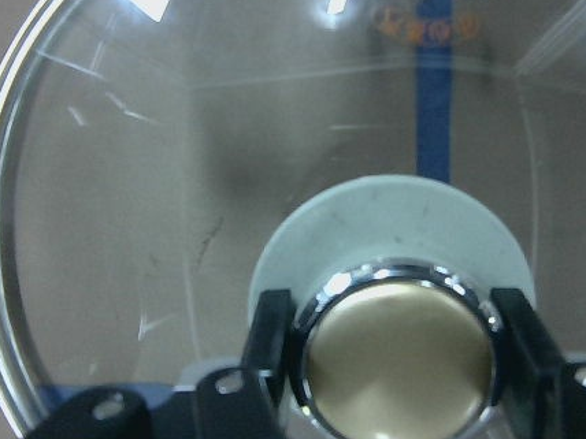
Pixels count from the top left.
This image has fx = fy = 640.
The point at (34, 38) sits 19 cm from the camera.
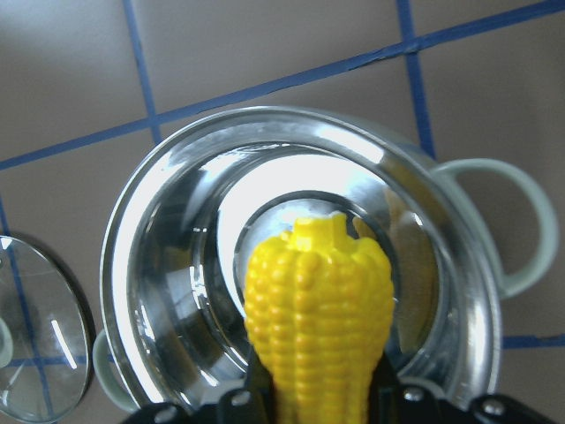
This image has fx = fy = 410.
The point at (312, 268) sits 12 cm from the camera.
